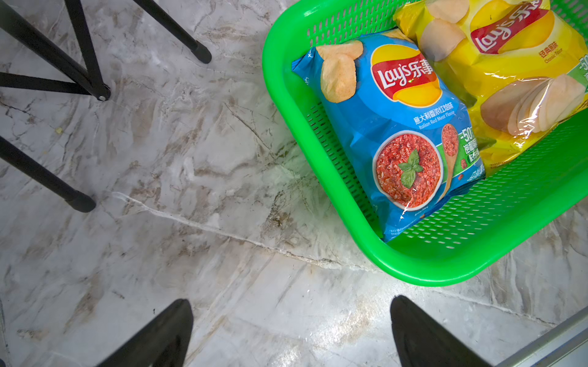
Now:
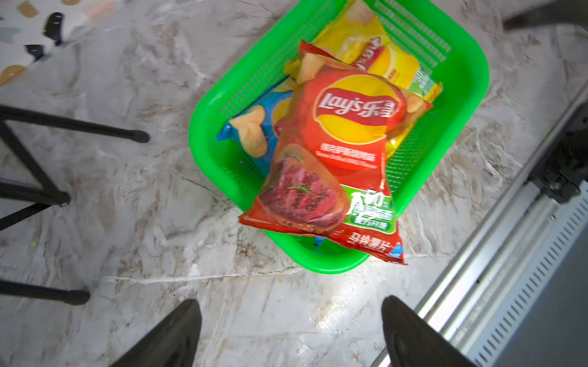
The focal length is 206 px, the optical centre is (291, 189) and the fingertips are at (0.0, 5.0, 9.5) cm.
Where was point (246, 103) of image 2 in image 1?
[338, 39]
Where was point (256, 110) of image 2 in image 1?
[354, 44]
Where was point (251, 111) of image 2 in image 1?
[346, 43]
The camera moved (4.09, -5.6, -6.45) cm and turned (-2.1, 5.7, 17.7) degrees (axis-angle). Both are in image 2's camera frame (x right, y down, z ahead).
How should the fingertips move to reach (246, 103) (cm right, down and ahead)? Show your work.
Same point in image 1: (338, 39)
Lens distortion: small
With the camera's turn undone = (338, 39) rotated by (2.1, -5.7, -17.7) degrees = (269, 24)
Shift in y = 24 − 103 = -79 px
Pixels from centre = 24 − 189 = -165 px
Depth = (focal length × move down − pixels from centre × move ahead) / shift = (206 × (-5.6) − (-165) × (-6.45)) / (-79) = (-1153.6 − 1064.25) / (-79) = -2217.85 / (-79) = 28.1 cm
Right of the camera ≈ -6.1 cm
Down from the camera ≈ -11.0 cm
Offset = (right, down, depth) − fingertips = (-6.1, -11.0, 28.1) − (0.0, 5.0, 9.5) = (-6.1, -16.0, 18.6) cm
Between the fingers? no
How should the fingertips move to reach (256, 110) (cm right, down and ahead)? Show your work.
Same point in image 1: (354, 44)
Lens distortion: small
With the camera's turn undone = (354, 44) rotated by (2.1, -5.7, -17.7) degrees = (286, 25)
Shift in y = 25 − 110 = -85 px
Pixels from centre = 25 − 189 = -164 px
Depth = (focal length × move down − pixels from centre × move ahead) / shift = (206 × (-5.6) − (-164) × (-6.45)) / (-85) = (-1153.6 − 1057.8) / (-85) = -2211.4 / (-85) = 26.0 cm
Right of the camera ≈ -4.4 cm
Down from the camera ≈ -9.3 cm
Offset = (right, down, depth) − fingertips = (-4.4, -9.3, 26.0) − (0.0, 5.0, 9.5) = (-4.4, -14.3, 16.5) cm
Between the fingers? no
